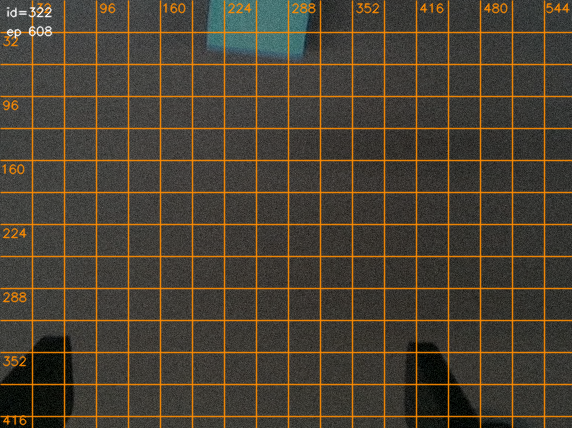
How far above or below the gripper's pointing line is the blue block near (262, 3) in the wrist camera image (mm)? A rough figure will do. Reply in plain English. Looks like 142 millimetres up.
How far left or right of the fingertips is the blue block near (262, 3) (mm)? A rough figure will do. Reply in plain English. That's 2 millimetres right.
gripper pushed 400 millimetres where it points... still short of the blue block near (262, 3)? nope
